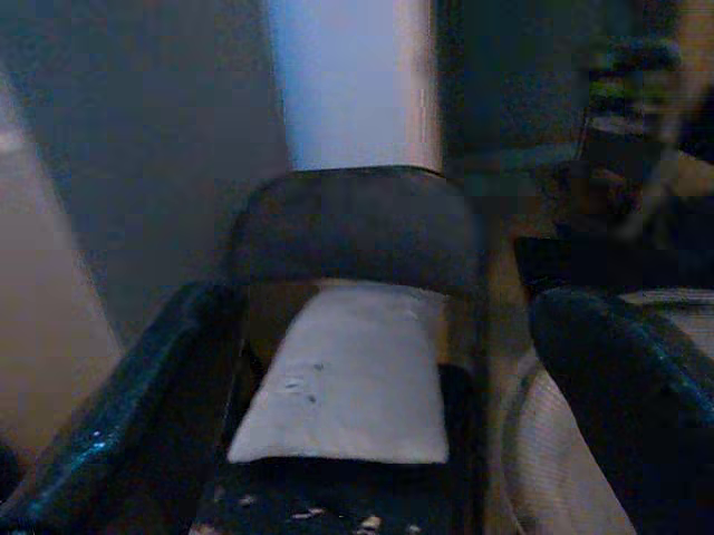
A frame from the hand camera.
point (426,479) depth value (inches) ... 22.0
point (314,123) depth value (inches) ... 39.2
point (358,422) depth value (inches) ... 21.9
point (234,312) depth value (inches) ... 3.7
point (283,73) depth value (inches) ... 37.8
